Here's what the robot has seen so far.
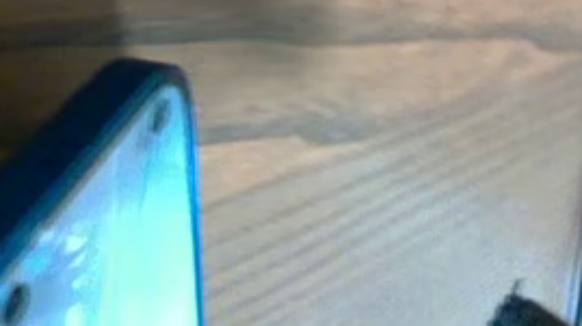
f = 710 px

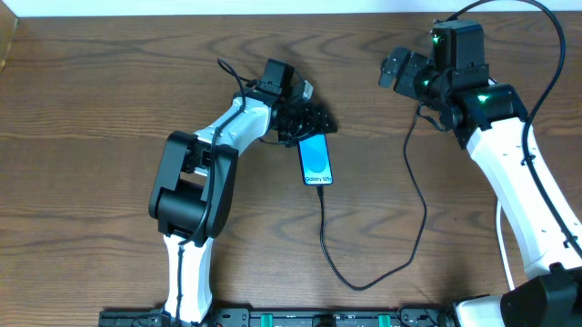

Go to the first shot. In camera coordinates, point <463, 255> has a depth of 20.4 cm.
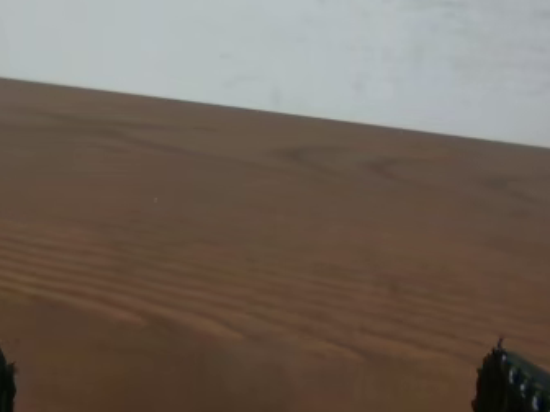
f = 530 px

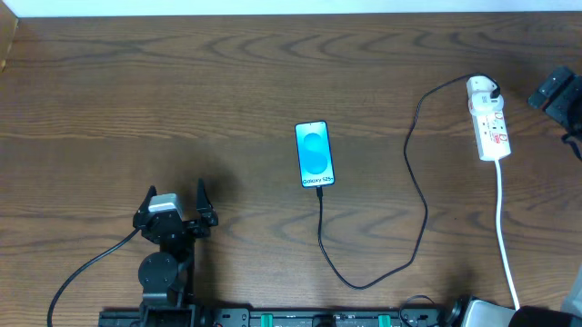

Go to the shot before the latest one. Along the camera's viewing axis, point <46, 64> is 61.7 cm out.
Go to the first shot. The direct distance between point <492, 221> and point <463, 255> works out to 1.5 cm.
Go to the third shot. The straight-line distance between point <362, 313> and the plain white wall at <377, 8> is 33.8 cm.
